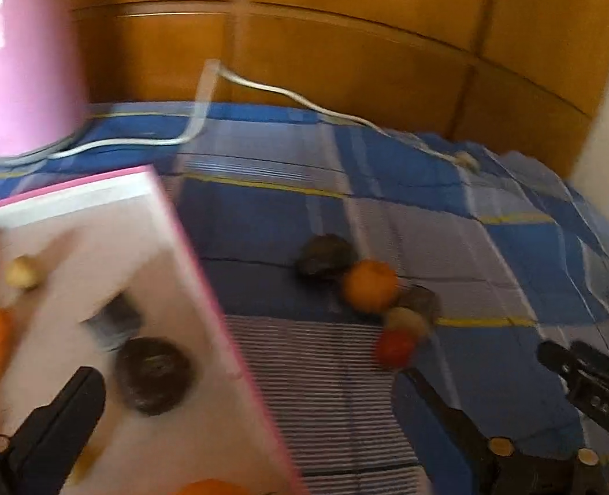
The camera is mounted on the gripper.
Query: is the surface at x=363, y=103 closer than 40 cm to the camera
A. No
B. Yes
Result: A.
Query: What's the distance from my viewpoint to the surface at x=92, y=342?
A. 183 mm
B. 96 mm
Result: A.
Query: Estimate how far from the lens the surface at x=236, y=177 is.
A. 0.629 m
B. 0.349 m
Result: B.
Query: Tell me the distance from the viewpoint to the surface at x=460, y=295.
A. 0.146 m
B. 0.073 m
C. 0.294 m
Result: C.
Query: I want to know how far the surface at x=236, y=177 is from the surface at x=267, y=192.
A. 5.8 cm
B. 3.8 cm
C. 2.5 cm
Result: B.
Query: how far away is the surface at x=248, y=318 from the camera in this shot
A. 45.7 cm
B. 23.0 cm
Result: B.
